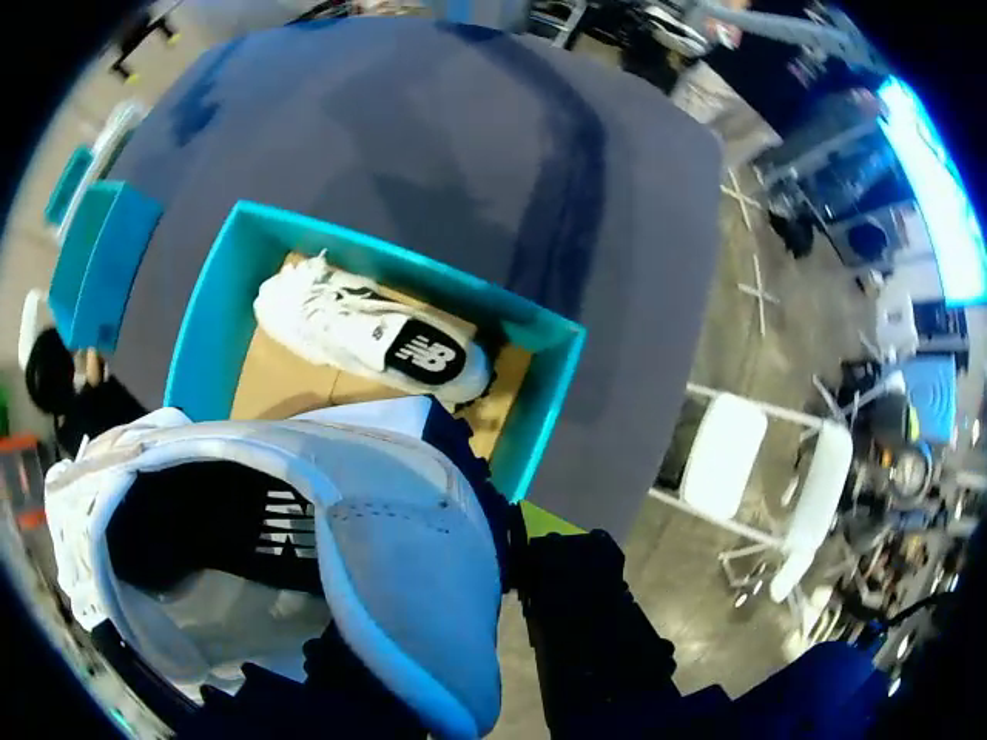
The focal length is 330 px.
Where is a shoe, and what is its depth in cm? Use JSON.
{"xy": [324, 312], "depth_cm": 28.2}
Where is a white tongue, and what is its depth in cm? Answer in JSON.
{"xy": [367, 335], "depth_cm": 26.8}
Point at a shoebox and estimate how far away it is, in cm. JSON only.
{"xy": [232, 370], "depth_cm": 32.8}
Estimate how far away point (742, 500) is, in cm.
135.1
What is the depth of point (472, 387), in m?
0.273
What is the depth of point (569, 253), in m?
0.404
